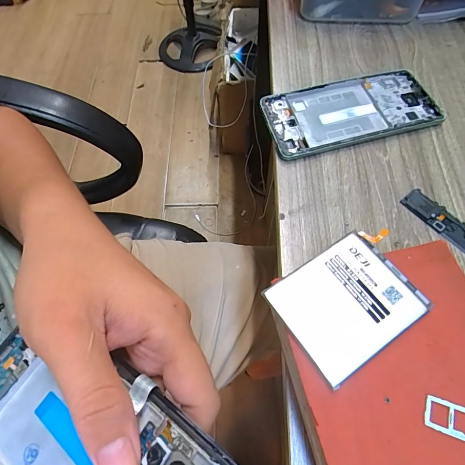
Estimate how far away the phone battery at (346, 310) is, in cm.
18.3
